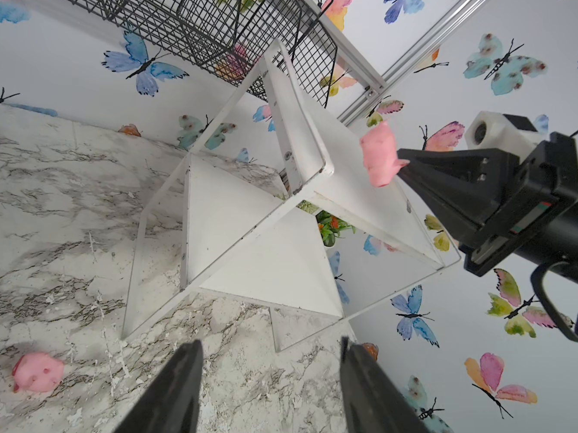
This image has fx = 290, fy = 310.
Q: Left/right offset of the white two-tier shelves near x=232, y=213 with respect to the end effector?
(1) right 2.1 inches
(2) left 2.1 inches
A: 2
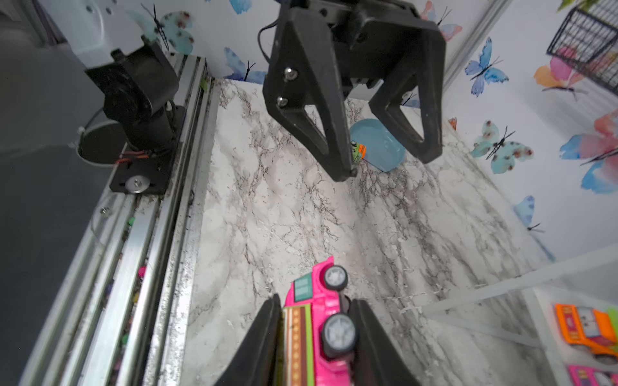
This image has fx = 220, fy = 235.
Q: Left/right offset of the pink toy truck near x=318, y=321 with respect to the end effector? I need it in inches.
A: right 0.1 inches
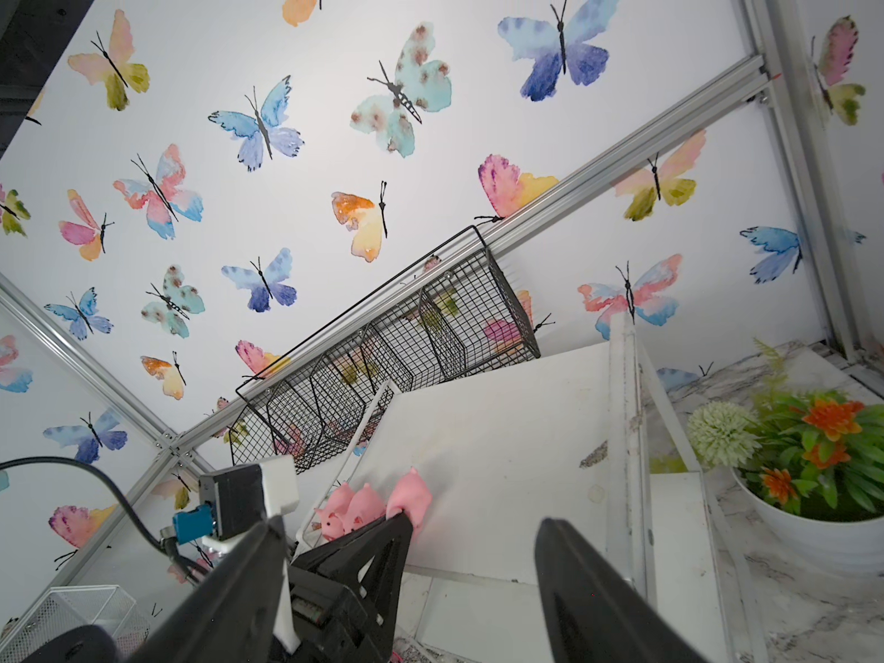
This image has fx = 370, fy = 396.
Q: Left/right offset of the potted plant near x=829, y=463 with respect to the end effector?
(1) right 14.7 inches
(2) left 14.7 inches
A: 1
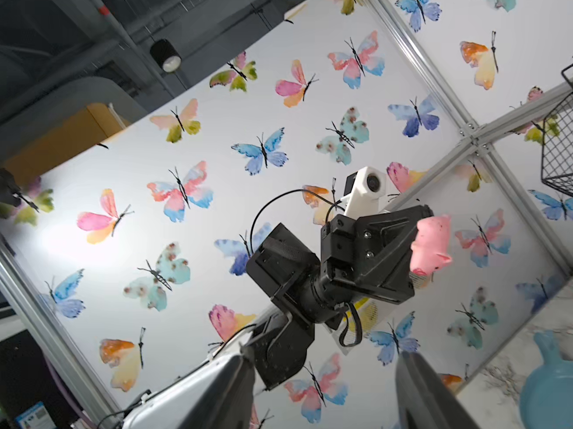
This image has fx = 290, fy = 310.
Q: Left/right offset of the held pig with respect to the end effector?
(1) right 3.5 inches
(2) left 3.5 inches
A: 1
